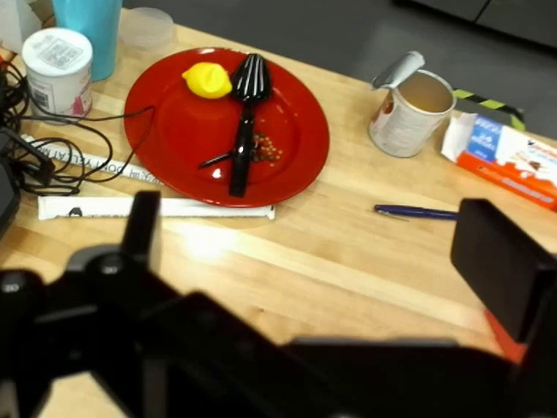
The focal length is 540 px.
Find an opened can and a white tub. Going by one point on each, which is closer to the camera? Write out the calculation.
Opened can: pixel (400, 121), depth: about 67.4 cm
White tub: pixel (58, 74), depth: about 60.0 cm
Compare the depths: 60.0 < 67.4
Closer: white tub
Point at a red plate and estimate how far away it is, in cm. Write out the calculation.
Pixel: (164, 124)
Edge pixels: (127, 97), (326, 158)
Span in the image = sqrt((326 - 127)^2 + (158 - 97)^2) = 208 px
True span: about 26.8 cm
Distance from the camera = focal length * true span / span in the image = 540 * 26.8 / 208 = 69.6 cm
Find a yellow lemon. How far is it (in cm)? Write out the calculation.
Pixel: (208, 81)
Edge pixels: (184, 80), (230, 80)
Span in the image = 230 - 184 = 46 px
True span: about 6.0 cm
Distance from the camera = focal length * true span / span in the image = 540 * 6.0 / 46 = 70.4 cm
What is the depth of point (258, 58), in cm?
73.2
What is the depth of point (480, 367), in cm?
8.9
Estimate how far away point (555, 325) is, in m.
0.090
